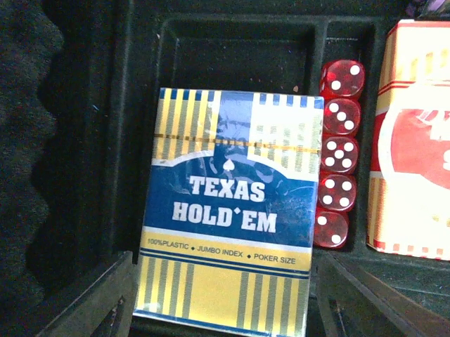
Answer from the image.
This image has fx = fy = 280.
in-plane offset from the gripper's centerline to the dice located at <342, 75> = right 49mm; up 59mm
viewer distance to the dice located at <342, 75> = 115mm
